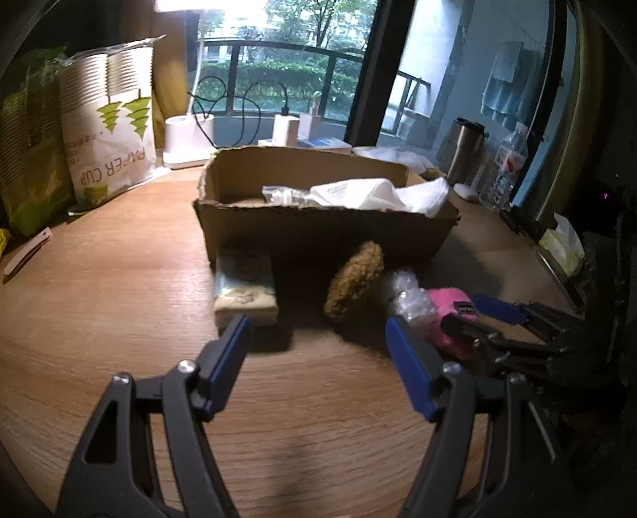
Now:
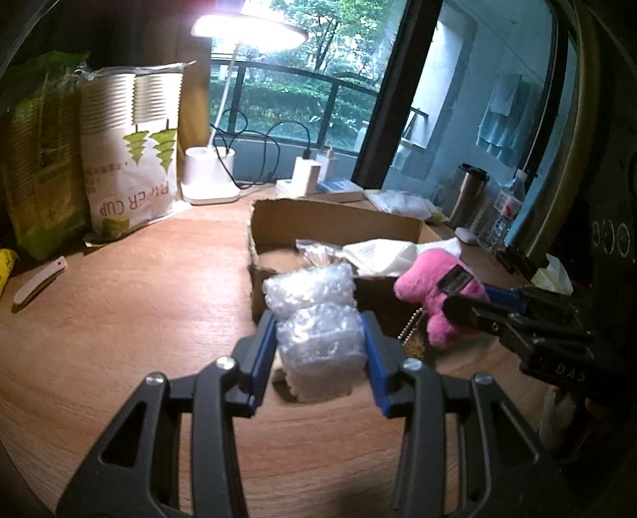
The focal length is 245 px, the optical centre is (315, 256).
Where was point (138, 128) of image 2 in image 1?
[111, 100]
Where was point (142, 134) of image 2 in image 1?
[115, 105]
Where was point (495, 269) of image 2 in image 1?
[498, 227]
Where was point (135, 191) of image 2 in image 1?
[111, 159]
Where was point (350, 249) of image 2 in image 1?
[317, 190]
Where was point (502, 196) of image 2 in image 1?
[502, 150]
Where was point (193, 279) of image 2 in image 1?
[159, 232]
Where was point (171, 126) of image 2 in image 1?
[144, 95]
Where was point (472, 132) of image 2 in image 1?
[476, 99]
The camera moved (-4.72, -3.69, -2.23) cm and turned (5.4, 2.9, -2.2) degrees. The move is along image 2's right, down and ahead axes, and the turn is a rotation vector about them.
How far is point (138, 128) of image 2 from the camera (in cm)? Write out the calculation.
Match in image 1: (111, 100)
Lens distortion: too large to triangulate
Depth ≈ 20.0 cm
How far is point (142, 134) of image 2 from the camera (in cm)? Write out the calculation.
Match in image 1: (115, 105)
Lens distortion: too large to triangulate
Depth ≈ 20.8 cm
